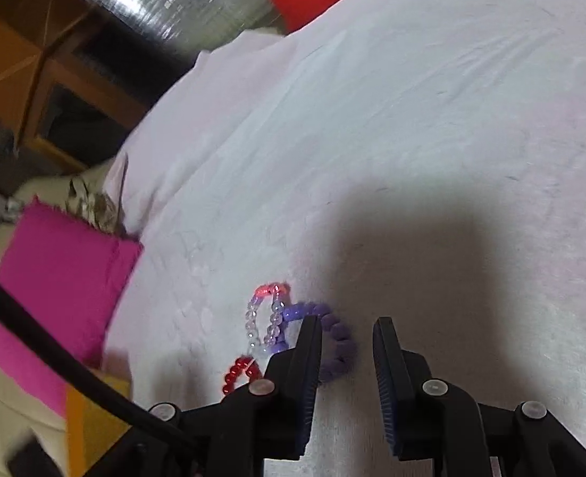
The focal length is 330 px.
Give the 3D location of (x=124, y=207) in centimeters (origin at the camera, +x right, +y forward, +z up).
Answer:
(-34.2, 59.7, 6.2)

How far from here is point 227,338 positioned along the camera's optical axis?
240 millimetres

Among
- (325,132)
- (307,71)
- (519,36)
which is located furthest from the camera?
(307,71)

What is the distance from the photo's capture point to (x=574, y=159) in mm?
109

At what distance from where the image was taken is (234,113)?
43.9 centimetres

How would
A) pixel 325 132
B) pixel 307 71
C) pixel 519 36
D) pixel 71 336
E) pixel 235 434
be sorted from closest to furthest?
pixel 235 434, pixel 519 36, pixel 325 132, pixel 307 71, pixel 71 336

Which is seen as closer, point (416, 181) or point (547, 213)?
point (547, 213)

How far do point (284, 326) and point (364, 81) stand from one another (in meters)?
0.21

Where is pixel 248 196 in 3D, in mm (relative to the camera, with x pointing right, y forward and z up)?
(-42, 301, 38)

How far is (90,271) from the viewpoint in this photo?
1.636 feet

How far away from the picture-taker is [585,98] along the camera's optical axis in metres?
0.11

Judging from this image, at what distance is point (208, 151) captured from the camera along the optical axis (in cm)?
46.1

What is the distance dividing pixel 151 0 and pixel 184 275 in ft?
2.70

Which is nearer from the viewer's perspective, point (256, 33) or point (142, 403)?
point (142, 403)

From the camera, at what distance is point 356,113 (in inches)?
9.47

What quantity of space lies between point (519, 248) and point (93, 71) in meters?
0.98

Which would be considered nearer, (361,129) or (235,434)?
(235,434)

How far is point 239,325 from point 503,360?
18.2 centimetres

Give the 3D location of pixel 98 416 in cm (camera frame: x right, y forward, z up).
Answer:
(-23.3, 28.7, -19.9)

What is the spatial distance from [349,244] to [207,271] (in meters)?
0.16

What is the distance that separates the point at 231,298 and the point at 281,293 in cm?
6.0

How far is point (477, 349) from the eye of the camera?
116 mm

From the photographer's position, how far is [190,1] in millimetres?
689
